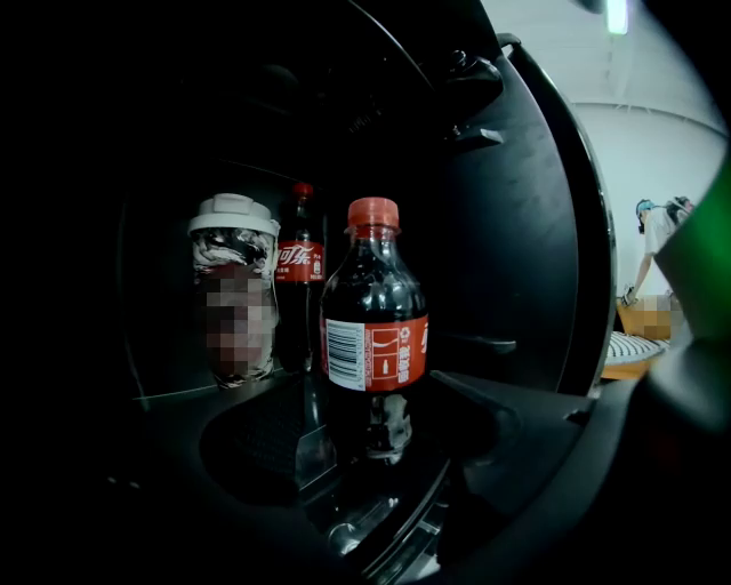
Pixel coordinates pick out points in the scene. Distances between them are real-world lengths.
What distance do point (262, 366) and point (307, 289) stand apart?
0.312 ft

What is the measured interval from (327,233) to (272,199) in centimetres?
9.8

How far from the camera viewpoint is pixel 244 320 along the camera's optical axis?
132 mm

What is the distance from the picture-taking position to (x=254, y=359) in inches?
5.57

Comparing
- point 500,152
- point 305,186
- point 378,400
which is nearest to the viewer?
point 378,400

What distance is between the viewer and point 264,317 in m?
0.152

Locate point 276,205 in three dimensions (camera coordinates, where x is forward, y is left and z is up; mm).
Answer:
(208, 125, 120)

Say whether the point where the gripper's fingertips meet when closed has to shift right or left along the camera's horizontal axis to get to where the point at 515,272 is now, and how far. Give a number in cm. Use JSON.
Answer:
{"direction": "right", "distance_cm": 11.5}

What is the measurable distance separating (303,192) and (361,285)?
0.172 meters

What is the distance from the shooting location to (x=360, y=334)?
90 millimetres

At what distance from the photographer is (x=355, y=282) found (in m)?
0.099

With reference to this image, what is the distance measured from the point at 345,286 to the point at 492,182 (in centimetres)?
15.8

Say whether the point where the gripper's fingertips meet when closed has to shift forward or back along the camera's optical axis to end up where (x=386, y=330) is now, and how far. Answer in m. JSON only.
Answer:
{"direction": "back", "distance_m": 0.021}

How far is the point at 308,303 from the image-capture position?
0.642 feet

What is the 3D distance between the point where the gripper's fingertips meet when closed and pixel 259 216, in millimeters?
160

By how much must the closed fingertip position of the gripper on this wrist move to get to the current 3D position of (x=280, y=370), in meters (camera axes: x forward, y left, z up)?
(0.077, 0.115, -0.044)

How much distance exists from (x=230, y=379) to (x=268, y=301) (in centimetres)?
8.8

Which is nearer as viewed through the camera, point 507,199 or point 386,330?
point 386,330

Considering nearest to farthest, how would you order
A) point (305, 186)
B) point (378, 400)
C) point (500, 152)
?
point (378, 400) < point (500, 152) < point (305, 186)

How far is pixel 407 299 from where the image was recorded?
3.82 inches

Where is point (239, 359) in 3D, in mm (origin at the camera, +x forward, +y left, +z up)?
(132, 118, -63)

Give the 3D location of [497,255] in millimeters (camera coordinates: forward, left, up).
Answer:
(126, -111, 31)

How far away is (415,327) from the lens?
9.5 centimetres

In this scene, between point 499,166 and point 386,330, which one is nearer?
point 386,330

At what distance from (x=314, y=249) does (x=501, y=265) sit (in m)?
0.189

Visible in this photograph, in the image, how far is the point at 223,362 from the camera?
0.125 m

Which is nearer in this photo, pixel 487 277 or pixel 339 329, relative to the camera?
pixel 339 329
